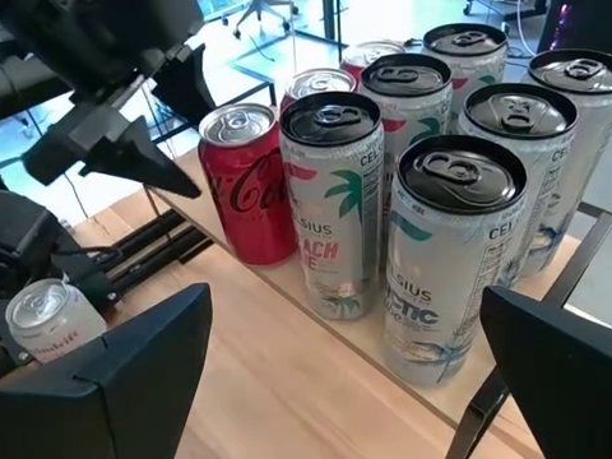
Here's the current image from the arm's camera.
If the picture loses rows of pixels from its top, does the red can located at <240, 157> outlast the silver can located at <407, 78>? -> Yes.
To push the red can located at <240, 157> away from the silver can located at <407, 78>, should I put my hand on the left or right side of the red can located at <240, 157>, as seen from the camera? -> Right.
Suppose the silver can located at <407, 78> was the goal and the gripper had been traveling to the right as the camera sees it. Has it stopped short or overshot? -> Stopped short.
In top-left-origin pixel coordinates, is the y of the silver can located at <407, 78> minus the y of the red can located at <240, 157> positive or negative? -> Negative.
